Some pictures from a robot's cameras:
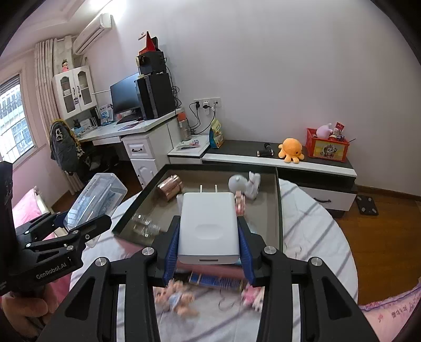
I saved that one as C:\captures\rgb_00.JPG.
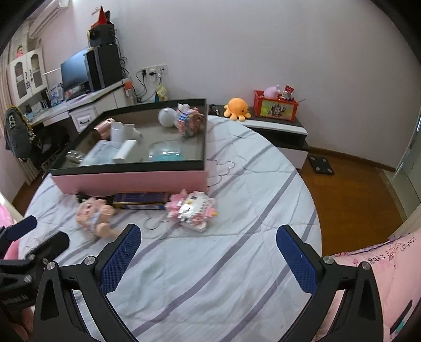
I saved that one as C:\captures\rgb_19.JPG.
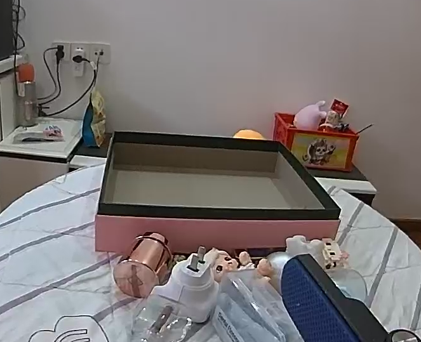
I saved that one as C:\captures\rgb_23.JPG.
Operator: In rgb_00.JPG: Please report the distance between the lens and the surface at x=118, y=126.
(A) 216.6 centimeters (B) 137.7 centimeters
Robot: B
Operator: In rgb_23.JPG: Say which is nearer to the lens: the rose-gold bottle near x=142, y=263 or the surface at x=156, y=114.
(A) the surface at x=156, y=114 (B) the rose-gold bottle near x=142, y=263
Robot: B
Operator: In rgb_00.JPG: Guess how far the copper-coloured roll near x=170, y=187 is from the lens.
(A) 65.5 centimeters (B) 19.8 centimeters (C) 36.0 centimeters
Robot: C
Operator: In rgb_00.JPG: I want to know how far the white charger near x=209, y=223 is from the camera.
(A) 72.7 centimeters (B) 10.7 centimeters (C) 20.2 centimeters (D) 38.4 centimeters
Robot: B
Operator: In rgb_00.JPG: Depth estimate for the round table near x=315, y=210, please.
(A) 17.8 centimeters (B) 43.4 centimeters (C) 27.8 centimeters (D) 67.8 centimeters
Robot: C
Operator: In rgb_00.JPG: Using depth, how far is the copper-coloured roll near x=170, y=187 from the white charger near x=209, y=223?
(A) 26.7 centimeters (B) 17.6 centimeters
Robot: A
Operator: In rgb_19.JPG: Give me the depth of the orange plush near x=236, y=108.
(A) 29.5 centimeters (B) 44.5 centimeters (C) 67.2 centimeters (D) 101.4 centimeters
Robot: D
